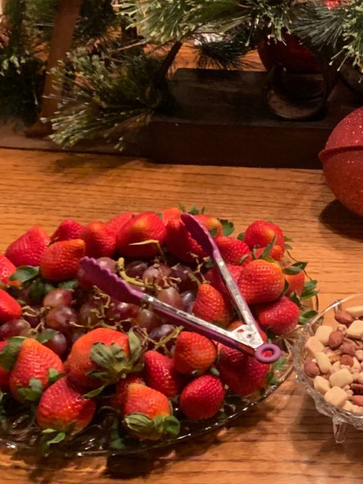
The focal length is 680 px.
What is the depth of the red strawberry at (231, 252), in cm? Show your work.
Edge pixels: (214, 239), (251, 258)
Actual size ~ 3.9 cm
Apparent size = sqrt((251 - 214)**2 + (258 - 239)**2) = 42 px
Distance from the camera = focal length * actual size / apparent size = 680 * 3.9 / 42 = 63.1 cm
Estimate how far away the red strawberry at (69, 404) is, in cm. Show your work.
Edge pixels: (37, 407), (95, 407)
Actual size ~ 4.5 cm
Apparent size = 95 - 37 = 58 px
Distance from the camera = focal length * actual size / apparent size = 680 * 4.5 / 58 = 52.8 cm
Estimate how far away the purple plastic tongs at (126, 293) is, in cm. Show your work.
Edge pixels: (80, 265), (281, 353)
Actual size ~ 17.8 cm
Apparent size = sqrt((281 - 80)**2 + (353 - 265)**2) = 219 px
Distance from the camera = focal length * actual size / apparent size = 680 * 17.8 / 219 = 55.3 cm
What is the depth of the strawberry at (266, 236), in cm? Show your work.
Edge pixels: (243, 237), (284, 237)
Actual size ~ 4.1 cm
Apparent size = 284 - 243 = 41 px
Distance from the camera = focal length * actual size / apparent size = 680 * 4.1 / 41 = 68.0 cm
